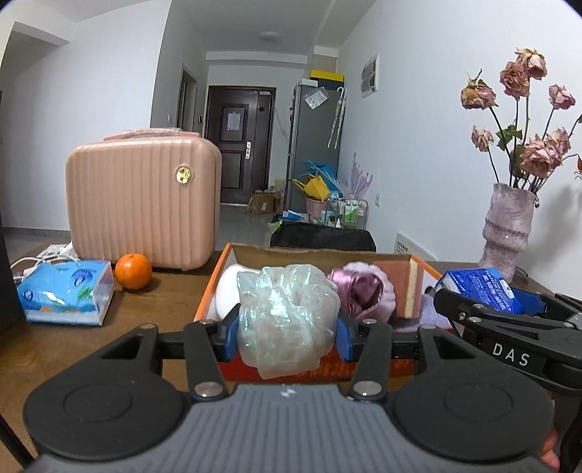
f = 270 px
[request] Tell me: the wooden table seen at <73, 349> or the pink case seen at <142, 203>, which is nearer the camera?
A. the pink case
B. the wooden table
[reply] B
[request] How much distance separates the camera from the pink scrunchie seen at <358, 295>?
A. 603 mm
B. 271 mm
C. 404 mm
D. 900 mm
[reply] B
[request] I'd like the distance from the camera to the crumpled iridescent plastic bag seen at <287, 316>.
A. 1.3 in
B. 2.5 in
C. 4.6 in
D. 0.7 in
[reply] C
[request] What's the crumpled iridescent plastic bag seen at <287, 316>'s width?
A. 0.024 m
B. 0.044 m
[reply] B
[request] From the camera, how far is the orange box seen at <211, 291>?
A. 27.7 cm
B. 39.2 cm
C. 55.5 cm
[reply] A
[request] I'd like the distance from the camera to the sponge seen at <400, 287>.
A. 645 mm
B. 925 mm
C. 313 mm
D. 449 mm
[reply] C
